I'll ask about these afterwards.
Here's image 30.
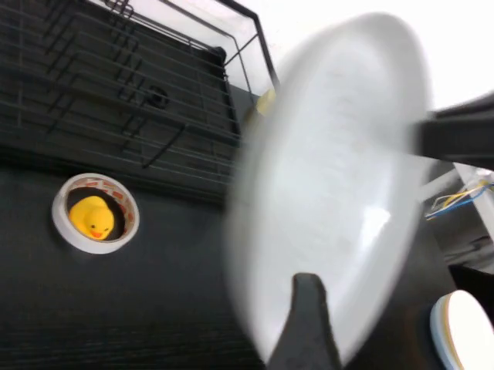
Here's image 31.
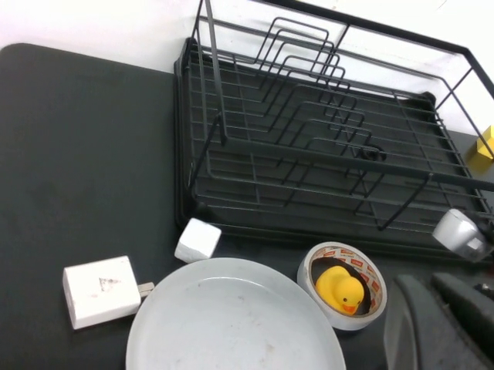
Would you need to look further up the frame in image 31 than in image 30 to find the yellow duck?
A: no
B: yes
A
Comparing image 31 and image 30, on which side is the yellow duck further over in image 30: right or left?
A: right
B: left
B
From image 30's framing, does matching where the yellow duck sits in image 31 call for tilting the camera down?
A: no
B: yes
A
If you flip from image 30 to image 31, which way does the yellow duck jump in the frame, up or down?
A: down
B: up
A
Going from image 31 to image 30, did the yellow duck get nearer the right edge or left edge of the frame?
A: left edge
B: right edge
A
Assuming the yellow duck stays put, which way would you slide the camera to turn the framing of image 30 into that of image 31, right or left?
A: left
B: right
A
